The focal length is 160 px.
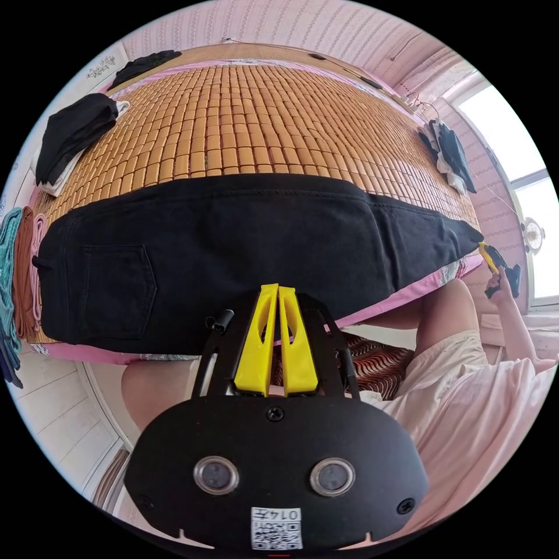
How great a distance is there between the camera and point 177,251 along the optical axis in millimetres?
155

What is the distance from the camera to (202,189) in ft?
0.544

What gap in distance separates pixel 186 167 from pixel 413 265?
402 mm

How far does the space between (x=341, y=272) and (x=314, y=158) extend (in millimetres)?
198

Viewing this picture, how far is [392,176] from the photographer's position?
0.890 feet

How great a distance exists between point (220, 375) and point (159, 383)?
17.8cm

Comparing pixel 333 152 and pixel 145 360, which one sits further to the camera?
pixel 333 152

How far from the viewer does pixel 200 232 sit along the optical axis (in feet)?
0.532

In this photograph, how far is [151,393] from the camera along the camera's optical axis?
139mm

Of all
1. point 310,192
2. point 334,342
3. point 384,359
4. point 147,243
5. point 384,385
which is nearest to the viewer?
point 334,342

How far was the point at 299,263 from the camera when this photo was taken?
186 millimetres

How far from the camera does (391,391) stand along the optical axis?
0.242 metres

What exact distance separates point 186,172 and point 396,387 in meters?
0.521

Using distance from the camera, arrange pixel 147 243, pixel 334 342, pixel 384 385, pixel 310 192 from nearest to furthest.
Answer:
pixel 334 342 < pixel 147 243 < pixel 310 192 < pixel 384 385

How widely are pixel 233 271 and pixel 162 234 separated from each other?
0.095 meters

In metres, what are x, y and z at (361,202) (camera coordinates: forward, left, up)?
(0.218, -0.124, 0.128)

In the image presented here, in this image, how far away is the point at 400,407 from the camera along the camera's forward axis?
0.541 feet

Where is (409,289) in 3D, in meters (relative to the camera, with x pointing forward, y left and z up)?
(0.262, -0.247, -0.006)

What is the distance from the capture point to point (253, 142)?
0.652ft

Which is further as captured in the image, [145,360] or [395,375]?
[395,375]

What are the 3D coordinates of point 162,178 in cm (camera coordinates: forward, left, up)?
(16.3, 16.6, 15.0)

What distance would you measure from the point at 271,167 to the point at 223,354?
244mm

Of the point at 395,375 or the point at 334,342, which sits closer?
the point at 334,342
